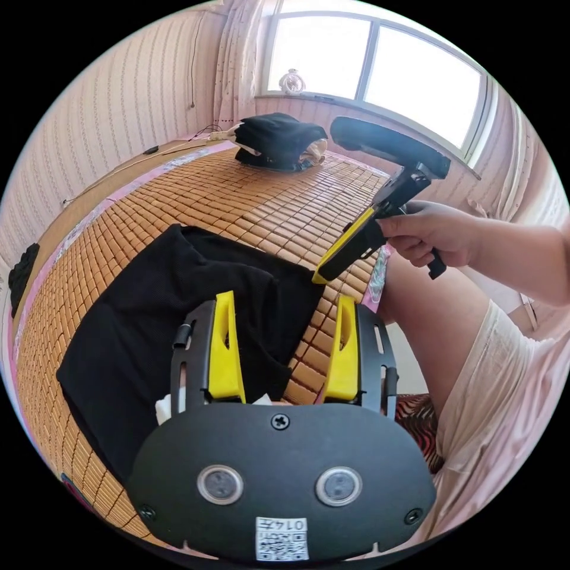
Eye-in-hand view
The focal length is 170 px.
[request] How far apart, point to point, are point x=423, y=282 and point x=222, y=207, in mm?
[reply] 478
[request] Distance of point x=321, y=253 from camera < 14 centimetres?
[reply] Nope
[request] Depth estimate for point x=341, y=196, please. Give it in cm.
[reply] 46.4
